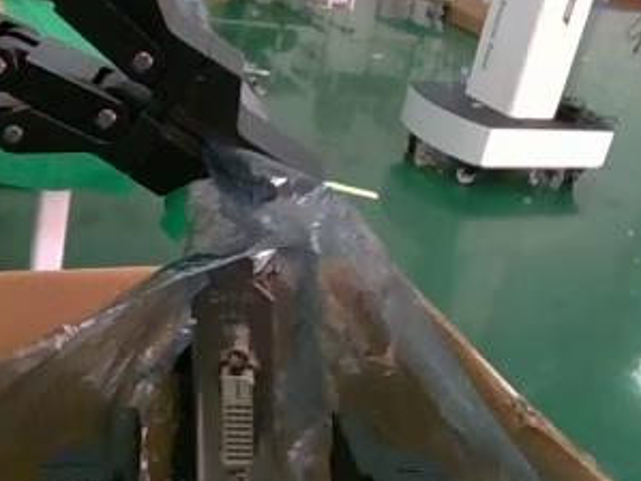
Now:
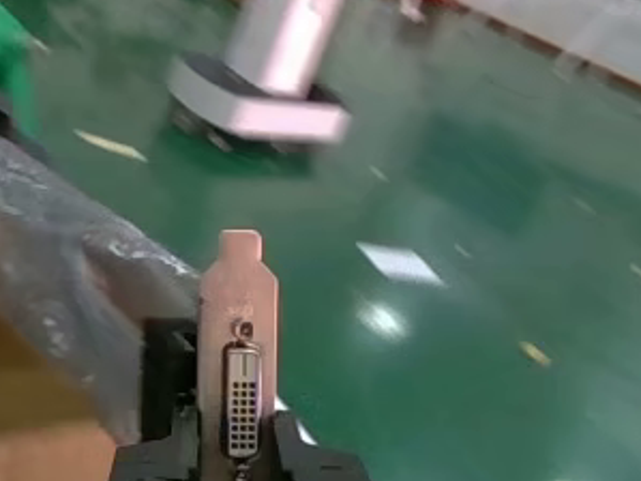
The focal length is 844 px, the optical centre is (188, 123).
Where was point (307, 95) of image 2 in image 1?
[567, 120]
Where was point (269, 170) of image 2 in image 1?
[527, 208]
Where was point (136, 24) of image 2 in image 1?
[359, 62]
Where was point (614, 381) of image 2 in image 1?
out of view
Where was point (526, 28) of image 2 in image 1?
out of view
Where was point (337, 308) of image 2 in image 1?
[636, 370]
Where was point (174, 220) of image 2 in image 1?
[424, 269]
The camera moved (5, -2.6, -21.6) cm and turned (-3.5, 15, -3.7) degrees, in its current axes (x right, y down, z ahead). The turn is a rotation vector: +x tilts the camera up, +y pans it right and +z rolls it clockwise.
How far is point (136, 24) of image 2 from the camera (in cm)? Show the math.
Match in image 1: (359, 62)
Lens distortion: small
Without the rotation = (359, 62) rotated by (3.5, -15, 3.7) degrees = (141, 15)
Disparity in y = 15 - 24 = -9 px, too small to triangulate
Depth ~ 493.0 cm
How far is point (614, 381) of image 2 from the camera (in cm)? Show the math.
Match in image 1: out of view, so can't triangulate
Depth ~ 265.0 cm
